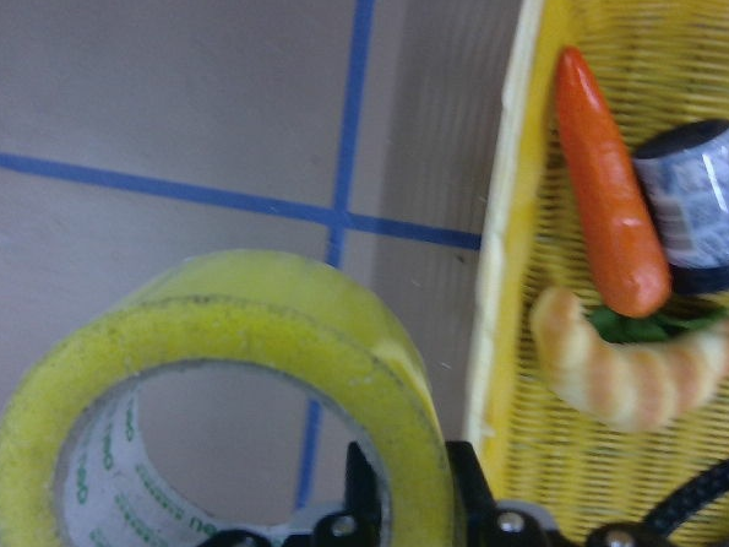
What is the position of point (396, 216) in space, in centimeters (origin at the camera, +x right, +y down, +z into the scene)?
(1.9, -3.4, 33.9)

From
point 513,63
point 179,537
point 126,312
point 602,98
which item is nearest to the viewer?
point 126,312

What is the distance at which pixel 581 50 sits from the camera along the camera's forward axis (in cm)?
30.2

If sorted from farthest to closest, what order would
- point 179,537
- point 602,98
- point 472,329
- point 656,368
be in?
1. point 472,329
2. point 656,368
3. point 602,98
4. point 179,537

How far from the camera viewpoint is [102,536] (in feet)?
0.494

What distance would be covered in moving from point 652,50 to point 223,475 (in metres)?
0.375

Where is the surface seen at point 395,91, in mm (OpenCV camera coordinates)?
(17, -101, 317)

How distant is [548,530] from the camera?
118mm

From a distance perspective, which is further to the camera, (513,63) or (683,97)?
(683,97)

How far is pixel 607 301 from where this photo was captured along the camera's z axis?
0.317 meters

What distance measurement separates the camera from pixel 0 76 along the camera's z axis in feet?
1.068

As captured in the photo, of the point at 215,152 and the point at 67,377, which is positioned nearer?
the point at 67,377

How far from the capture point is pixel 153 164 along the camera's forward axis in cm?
33.7

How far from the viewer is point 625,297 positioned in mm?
306

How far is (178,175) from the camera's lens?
0.338 meters

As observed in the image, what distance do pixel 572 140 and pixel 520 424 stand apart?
0.180m

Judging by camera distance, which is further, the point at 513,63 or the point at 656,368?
the point at 656,368

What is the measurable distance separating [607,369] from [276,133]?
9.07 inches

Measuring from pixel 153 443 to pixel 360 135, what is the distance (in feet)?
0.833

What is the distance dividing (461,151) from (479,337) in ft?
0.362

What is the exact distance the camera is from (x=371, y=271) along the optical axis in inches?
13.78

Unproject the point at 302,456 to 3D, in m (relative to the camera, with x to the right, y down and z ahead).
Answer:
(-0.043, 0.126, 0.393)

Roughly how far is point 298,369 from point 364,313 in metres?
0.029
